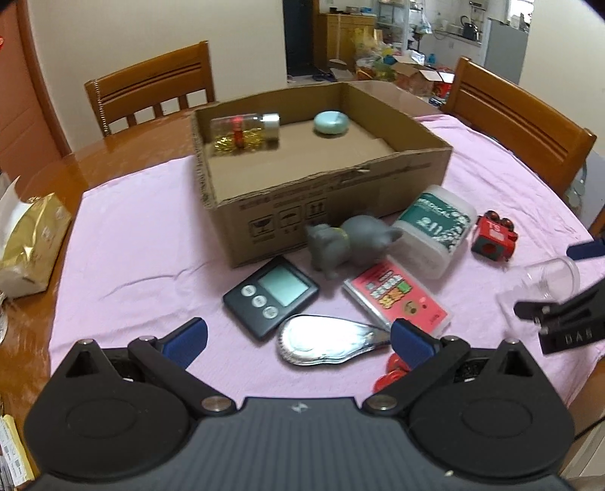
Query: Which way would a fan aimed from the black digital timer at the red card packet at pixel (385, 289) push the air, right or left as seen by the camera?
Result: right
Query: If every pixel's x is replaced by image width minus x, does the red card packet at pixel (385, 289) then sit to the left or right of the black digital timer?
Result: left
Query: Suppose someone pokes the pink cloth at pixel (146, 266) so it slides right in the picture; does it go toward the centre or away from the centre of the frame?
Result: toward the centre
